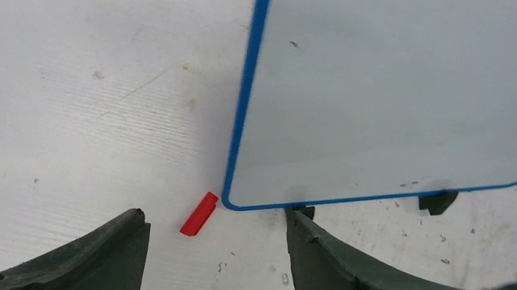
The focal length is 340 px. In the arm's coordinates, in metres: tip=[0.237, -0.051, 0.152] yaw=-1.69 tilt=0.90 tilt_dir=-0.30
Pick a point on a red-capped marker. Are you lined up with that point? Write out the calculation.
Red-capped marker: at (190, 229)
Spot straight below the gripper: (185, 197)
Offset right in the picture: about 0.003 m
Offset up in the picture: about -0.026 m
Picture right, in the arm's axes = (cos(yaw), sin(yaw)) = (cos(-1.69), sin(-1.69)) = (-0.119, -0.993)
Picture up, in the arm's axes = (-sin(yaw), cos(yaw)) = (0.993, -0.119)
Move = offset right * picture right + offset up * picture up = 0.003 * (-0.119, -0.993) + (-0.026) * (0.993, -0.119) = (-0.026, 0.000) m
Target = tip + move = (0.237, -0.051) + (-0.026, 0.000) = (0.211, -0.051) m
Distance to move = sqrt((-0.026)^2 + 0.000^2) = 0.026 m
Lined up (within 0.02 m)? 0.026 >= 0.02, so no
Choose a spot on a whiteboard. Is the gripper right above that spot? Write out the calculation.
Whiteboard: at (400, 100)
Spot straight below the gripper: (185, 197)
Offset right in the picture: about 0.117 m
Offset up in the picture: about 0.064 m
Picture right, in the arm's axes = (cos(yaw), sin(yaw)) = (cos(-1.69), sin(-1.69)) = (-0.119, -0.993)
Picture up, in the arm's axes = (-sin(yaw), cos(yaw)) = (0.993, -0.119)
Move = offset right * picture right + offset up * picture up = 0.117 * (-0.119, -0.993) + 0.064 * (0.993, -0.119) = (0.050, -0.124) m
Target = tip + move = (0.237, -0.051) + (0.050, -0.124) = (0.287, -0.175) m
Distance to move = sqrt(0.050^2 + (-0.124)^2) = 0.134 m
Lined up (within 0.02 m)? 0.134 >= 0.02, so no
